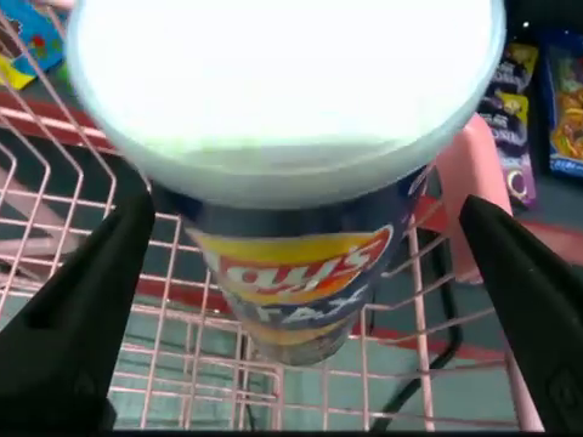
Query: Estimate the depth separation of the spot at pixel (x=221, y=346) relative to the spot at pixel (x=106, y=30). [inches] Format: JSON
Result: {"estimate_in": 30.4}
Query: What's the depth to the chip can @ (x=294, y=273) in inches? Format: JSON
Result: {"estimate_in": 3.2}
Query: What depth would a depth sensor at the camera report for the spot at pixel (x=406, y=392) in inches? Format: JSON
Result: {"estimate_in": 32.6}
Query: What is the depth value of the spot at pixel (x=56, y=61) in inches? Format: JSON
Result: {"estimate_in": 15.2}
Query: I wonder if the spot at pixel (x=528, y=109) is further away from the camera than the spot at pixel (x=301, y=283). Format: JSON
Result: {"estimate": true}
